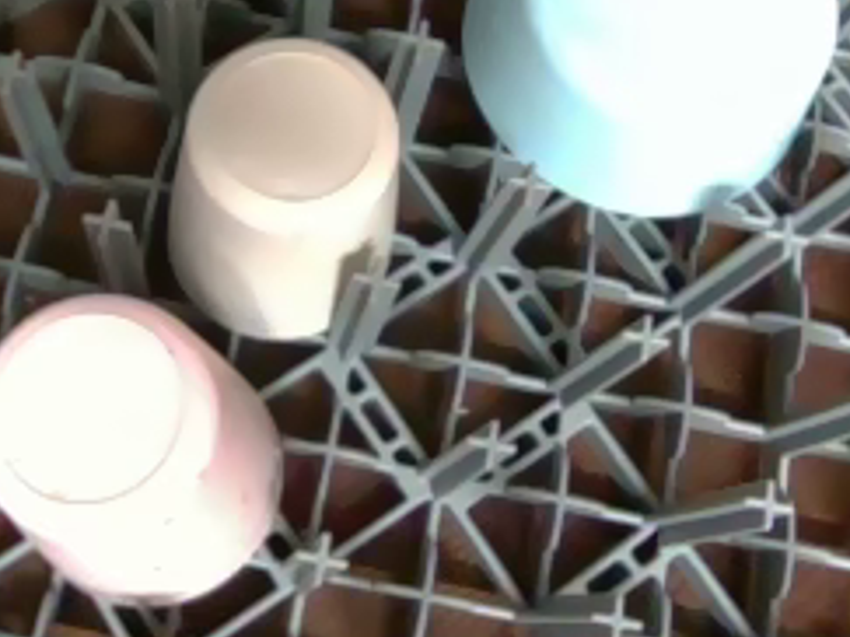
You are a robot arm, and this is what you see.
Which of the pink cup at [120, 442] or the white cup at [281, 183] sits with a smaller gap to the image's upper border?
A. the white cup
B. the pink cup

A

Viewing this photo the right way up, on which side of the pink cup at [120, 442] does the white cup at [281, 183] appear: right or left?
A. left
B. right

B

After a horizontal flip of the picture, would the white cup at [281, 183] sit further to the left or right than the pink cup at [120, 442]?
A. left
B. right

A

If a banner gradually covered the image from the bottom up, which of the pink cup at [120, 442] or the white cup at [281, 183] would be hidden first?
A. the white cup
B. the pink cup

B

